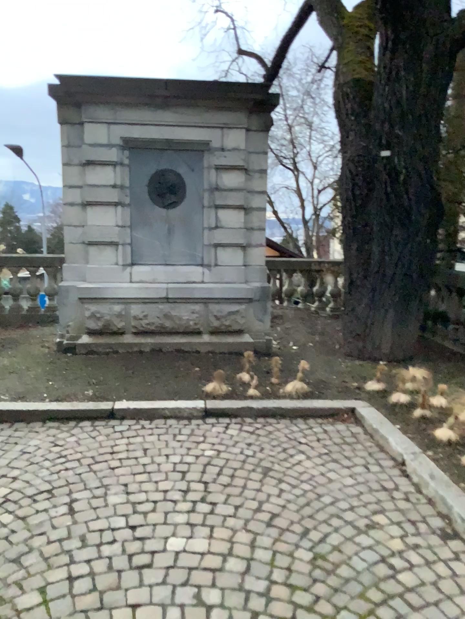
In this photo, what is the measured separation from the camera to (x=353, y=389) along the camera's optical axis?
14.5 feet

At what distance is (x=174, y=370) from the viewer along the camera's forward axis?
4.79 metres

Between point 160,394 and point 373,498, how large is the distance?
2.01 metres

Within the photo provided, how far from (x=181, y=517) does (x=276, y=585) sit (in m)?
0.64

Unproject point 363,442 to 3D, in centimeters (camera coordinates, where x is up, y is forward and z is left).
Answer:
(-100, 366, -94)

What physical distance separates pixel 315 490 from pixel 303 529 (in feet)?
1.36

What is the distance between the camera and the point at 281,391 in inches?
174

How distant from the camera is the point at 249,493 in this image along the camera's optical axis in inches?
114

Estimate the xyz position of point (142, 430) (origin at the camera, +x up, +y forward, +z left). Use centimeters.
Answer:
(-94, 375, 65)

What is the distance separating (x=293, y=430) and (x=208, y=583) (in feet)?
5.77

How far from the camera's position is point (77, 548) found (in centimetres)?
236

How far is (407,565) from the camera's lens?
7.68ft

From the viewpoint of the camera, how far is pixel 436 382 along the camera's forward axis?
13.7 feet

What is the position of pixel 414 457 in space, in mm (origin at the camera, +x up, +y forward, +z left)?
(-960, 3180, -1134)

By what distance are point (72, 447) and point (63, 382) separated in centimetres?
109

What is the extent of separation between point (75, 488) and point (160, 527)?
25.4 inches

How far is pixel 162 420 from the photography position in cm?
394

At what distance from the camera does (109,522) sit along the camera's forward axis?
8.45 feet
